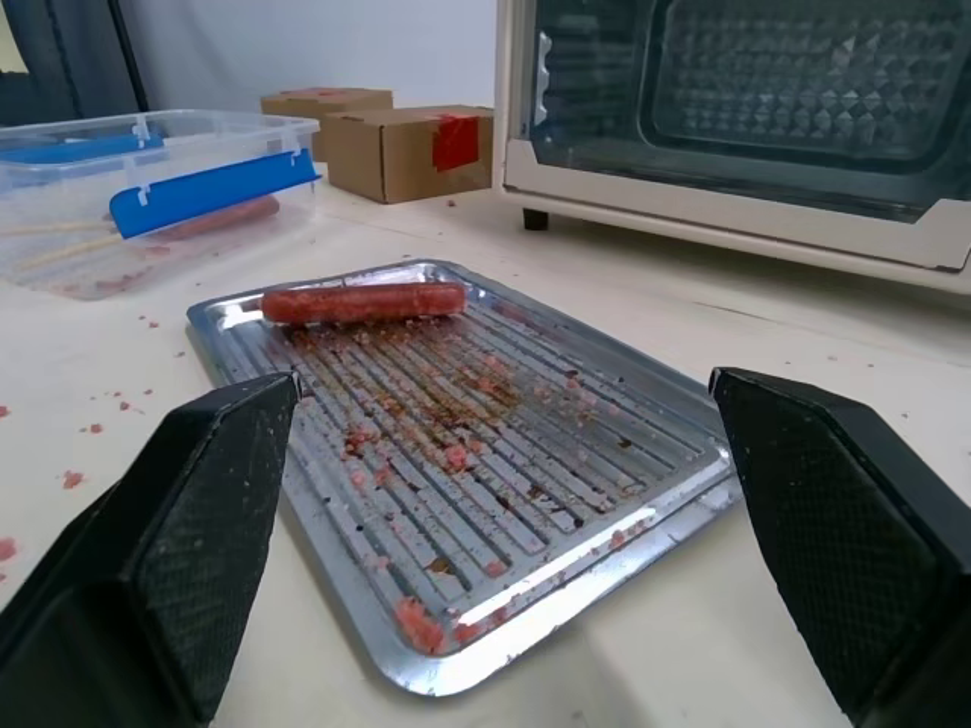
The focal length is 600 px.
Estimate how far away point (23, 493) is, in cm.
17.3
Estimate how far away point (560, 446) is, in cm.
19.5
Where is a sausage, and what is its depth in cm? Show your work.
Position in the image: (355, 304)
Endpoints: (263, 308), (464, 299)
Apparent size = sqrt((464 - 263)^2 + (308 - 299)^2) = 201 px
True size ≈ 9.2 cm
Depth = focal length * true size / apparent size = 600 * 9.2 / 201 = 27.5 cm
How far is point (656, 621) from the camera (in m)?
0.14
